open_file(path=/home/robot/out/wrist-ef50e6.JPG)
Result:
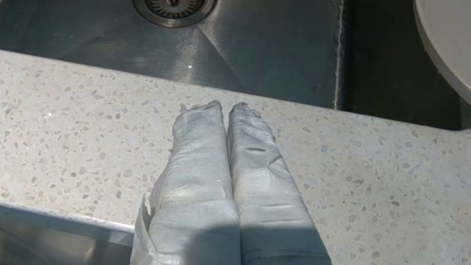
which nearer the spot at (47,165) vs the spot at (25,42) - The spot at (47,165)
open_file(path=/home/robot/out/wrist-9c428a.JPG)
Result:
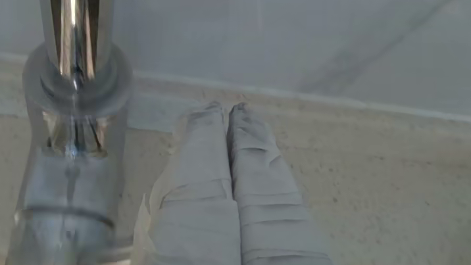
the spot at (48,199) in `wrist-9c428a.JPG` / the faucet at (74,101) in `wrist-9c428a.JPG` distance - 4.5 centimetres
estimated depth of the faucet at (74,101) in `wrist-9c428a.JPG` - 16.7 centimetres
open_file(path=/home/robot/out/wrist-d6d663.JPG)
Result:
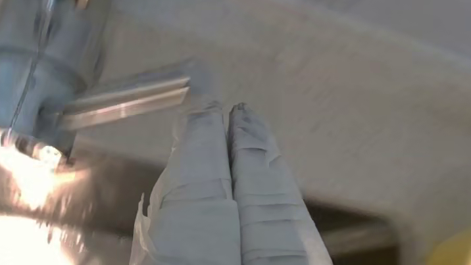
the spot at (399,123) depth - 35.1 centimetres
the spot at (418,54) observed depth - 31.9 centimetres
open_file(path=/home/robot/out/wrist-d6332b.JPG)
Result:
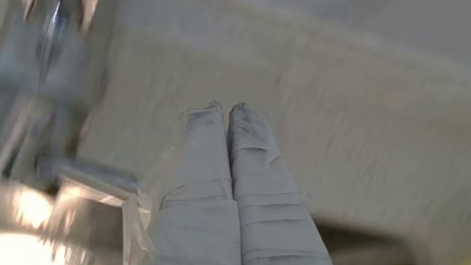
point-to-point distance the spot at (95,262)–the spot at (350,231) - 25.0 centimetres
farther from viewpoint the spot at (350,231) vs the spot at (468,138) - The spot at (468,138)
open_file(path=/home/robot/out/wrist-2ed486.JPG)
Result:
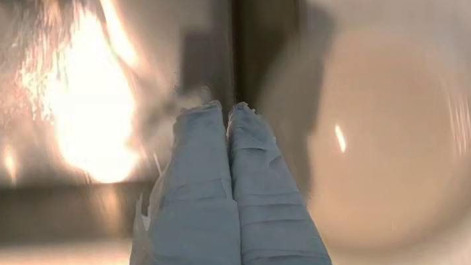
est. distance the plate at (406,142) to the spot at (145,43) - 32.8 centimetres
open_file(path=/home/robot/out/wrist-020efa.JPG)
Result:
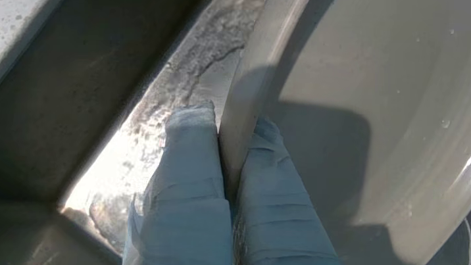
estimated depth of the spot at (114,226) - 44.5 centimetres
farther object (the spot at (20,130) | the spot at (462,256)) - The spot at (462,256)
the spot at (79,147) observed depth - 42.2 centimetres
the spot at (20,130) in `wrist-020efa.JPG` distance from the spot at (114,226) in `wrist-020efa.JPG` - 17.4 centimetres
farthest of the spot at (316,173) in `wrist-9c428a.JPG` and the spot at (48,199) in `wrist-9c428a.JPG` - The spot at (316,173) in `wrist-9c428a.JPG`
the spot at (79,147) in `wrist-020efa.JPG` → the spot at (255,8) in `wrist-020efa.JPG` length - 26.5 centimetres
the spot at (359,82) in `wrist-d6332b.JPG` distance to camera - 31.8 centimetres
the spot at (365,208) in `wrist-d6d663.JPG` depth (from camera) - 32.0 centimetres
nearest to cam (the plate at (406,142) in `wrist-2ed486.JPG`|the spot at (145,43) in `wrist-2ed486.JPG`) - The plate at (406,142) in `wrist-2ed486.JPG`
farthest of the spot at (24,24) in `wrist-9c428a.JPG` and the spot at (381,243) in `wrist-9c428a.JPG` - The spot at (381,243) in `wrist-9c428a.JPG`
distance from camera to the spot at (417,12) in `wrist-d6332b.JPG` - 26.3 centimetres
